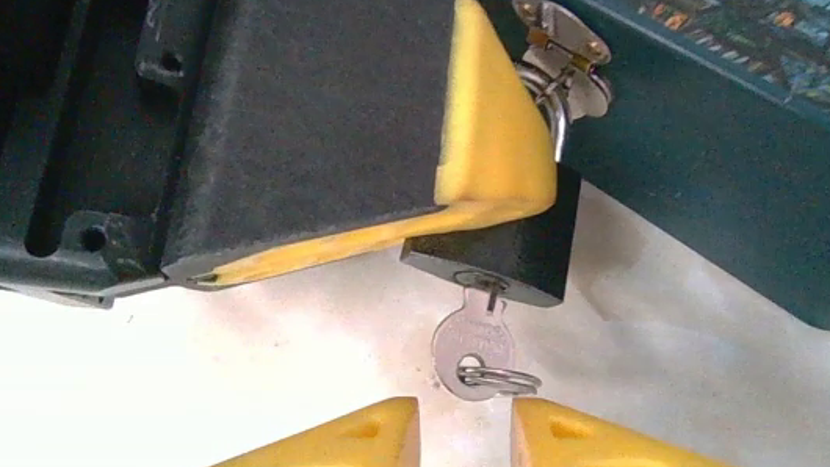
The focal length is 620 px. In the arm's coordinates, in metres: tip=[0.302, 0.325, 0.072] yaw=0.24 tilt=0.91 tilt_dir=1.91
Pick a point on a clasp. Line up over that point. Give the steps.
Clasp: at (561, 38)
Going straight down, the gripper lands at: (499, 454)
Error right in the image ≈ 0.020 m
Error up in the image ≈ 0.074 m
Image right, in the arm's axes = (cos(yaw), sin(yaw)) = (cos(0.24), sin(0.24)) = (0.971, 0.238)
Image up, in the arm's axes = (-sin(yaw), cos(yaw)) = (-0.238, 0.971)
Move = error right * image right + error up * image up = 0.020 * (0.971, 0.238) + 0.074 * (-0.238, 0.971) = (0.002, 0.077) m
New position = tip + move = (0.302, 0.325) + (0.002, 0.077) = (0.304, 0.402) m
Distance to move = sqrt(0.002^2 + 0.077^2) = 0.077 m
Lined up to begin with (within 0.02 m)? 0.077 >= 0.02, so no
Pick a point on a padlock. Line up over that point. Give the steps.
Padlock: at (490, 256)
Going straight down, the gripper lands at: (499, 454)
Error right in the image ≈ 0.003 m
Error up in the image ≈ 0.031 m
Image right, in the arm's axes = (cos(yaw), sin(yaw)) = (cos(0.24), sin(0.24)) = (0.971, 0.238)
Image up, in the arm's axes = (-sin(yaw), cos(yaw)) = (-0.238, 0.971)
Move = error right * image right + error up * image up = 0.003 * (0.971, 0.238) + 0.031 * (-0.238, 0.971) = (-0.004, 0.031) m
New position = tip + move = (0.302, 0.325) + (-0.004, 0.031) = (0.298, 0.356) m
Distance to move = sqrt((-0.004)^2 + 0.031^2) = 0.031 m
Lined up to begin with (within 0.02 m)? 0.031 >= 0.02, so no
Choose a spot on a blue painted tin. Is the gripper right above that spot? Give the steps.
Blue painted tin: at (775, 33)
Going straight down, the gripper lands at: (499, 454)
Error right in the image ≈ 0.055 m
Error up in the image ≈ 0.061 m
Image right, in the arm's axes = (cos(yaw), sin(yaw)) = (cos(0.24), sin(0.24)) = (0.971, 0.238)
Image up, in the arm's axes = (-sin(yaw), cos(yaw)) = (-0.238, 0.971)
Move = error right * image right + error up * image up = 0.055 * (0.971, 0.238) + 0.061 * (-0.238, 0.971) = (0.039, 0.072) m
New position = tip + move = (0.302, 0.325) + (0.039, 0.072) = (0.341, 0.397) m
Distance to move = sqrt(0.039^2 + 0.072^2) = 0.082 m
Lined up (within 0.02 m)? 0.082 >= 0.02, so no
